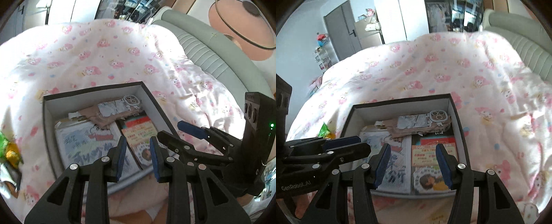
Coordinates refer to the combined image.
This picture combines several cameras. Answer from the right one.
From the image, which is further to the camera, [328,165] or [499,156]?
[499,156]

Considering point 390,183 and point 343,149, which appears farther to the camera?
point 390,183

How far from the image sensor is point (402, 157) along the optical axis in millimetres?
246

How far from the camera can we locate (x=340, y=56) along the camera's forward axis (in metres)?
1.87

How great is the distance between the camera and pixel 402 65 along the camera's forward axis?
0.60m

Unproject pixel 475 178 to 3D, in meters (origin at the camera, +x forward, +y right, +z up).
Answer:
(0.061, 0.049, -0.047)

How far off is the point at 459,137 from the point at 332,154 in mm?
229

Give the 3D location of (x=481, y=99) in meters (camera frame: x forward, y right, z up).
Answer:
(0.344, 0.267, 0.070)

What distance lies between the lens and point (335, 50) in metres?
1.71

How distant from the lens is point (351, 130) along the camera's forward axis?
27.8 centimetres

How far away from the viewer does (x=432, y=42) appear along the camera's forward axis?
1.967ft

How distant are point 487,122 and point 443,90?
22.2cm

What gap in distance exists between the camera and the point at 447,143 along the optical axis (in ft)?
0.82

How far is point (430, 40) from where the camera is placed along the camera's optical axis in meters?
0.61

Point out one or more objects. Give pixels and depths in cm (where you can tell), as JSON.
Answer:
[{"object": "glossy orange-and-red booklet", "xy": [433, 155]}, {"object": "phone case", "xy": [422, 122], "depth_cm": 28.2}, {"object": "box", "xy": [459, 120], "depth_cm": 21.5}, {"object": "bed", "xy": [431, 69], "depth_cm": 53.1}]

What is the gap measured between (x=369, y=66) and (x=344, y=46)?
206.9 cm

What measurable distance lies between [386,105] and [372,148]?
128 millimetres

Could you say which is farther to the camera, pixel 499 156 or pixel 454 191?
pixel 499 156
